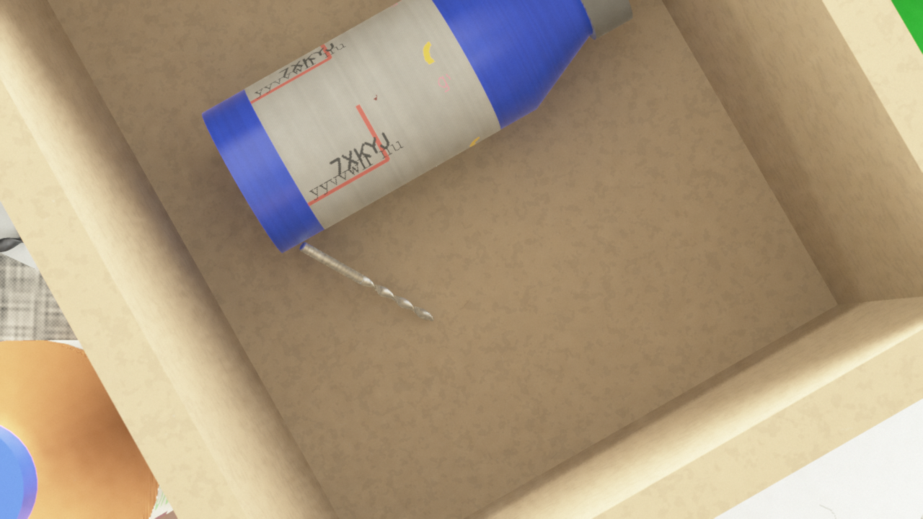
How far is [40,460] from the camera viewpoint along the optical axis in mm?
419

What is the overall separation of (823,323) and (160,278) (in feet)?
0.659

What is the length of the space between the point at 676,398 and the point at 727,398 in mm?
81

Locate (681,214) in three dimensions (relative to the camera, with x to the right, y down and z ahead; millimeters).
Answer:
(71, -14, 577)

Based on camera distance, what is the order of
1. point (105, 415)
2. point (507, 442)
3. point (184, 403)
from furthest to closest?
point (507, 442) → point (105, 415) → point (184, 403)

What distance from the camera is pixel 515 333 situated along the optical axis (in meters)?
0.575

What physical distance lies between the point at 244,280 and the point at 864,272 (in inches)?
7.68

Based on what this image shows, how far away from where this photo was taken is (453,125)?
0.536 m

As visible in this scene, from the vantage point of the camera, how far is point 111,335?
16.07 inches

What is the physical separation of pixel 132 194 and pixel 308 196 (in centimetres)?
5.2

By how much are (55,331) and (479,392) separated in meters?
0.139

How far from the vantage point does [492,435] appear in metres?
0.574

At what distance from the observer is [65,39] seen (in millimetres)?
571

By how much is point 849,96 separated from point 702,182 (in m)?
0.146

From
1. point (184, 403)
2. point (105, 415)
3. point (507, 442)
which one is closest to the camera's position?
point (184, 403)

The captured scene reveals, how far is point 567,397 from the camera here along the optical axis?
57.4cm

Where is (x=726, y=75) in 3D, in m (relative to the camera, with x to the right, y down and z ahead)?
(0.081, -0.056, 0.549)

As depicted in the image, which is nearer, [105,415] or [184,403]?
[184,403]

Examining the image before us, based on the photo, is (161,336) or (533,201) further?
(533,201)

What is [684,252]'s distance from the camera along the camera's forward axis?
576 mm

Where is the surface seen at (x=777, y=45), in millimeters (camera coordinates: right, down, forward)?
(83, -56, 472)

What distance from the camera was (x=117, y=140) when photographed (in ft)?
1.819
